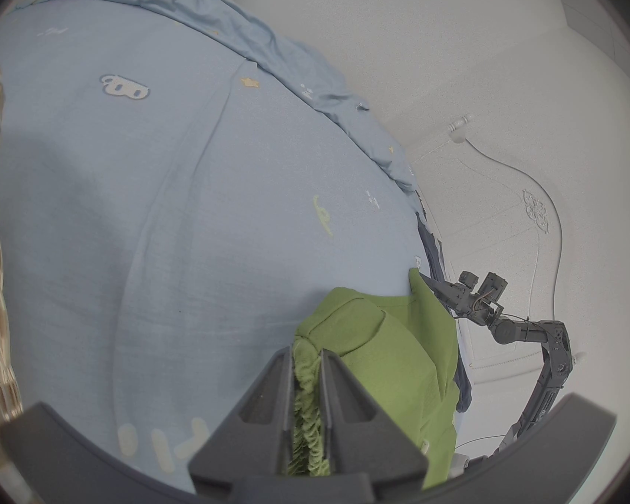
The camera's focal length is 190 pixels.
Operator: Please compare pixel 433,192 and pixel 207,251 and say which is nearer to the camera.
Robot: pixel 207,251
Operator: How far does pixel 188,211 lie from the point of view of this shot? [mm] A rough figure will do.
Robot: 105 millimetres
Operator: Under 200 millimetres from the camera, pixel 372,189?
Robot: no
Operator: Need depth of pixel 306,201 from the camera. [mm] A rough figure will do.
Robot: 203 millimetres
Operator: I want the one farther from the camera, pixel 234,344 or pixel 355,228.
Robot: pixel 355,228
